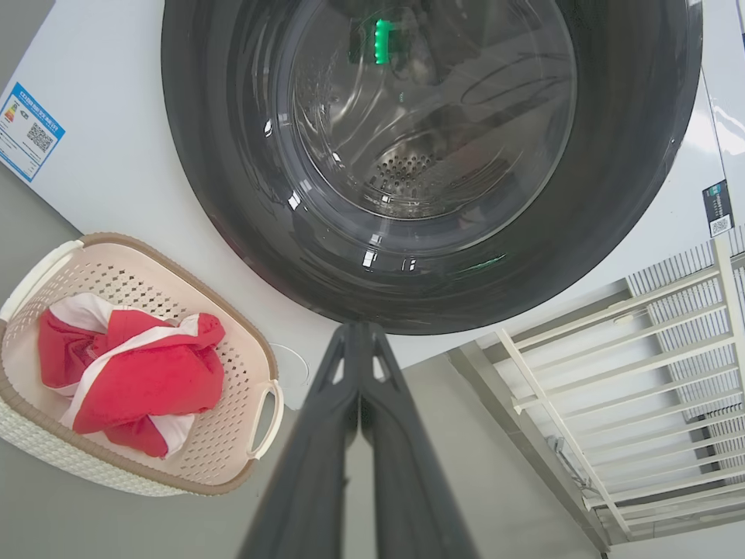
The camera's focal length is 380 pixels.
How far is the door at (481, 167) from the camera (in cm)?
37.1
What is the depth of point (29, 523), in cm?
35.1
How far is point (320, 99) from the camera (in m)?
0.416
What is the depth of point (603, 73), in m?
0.322
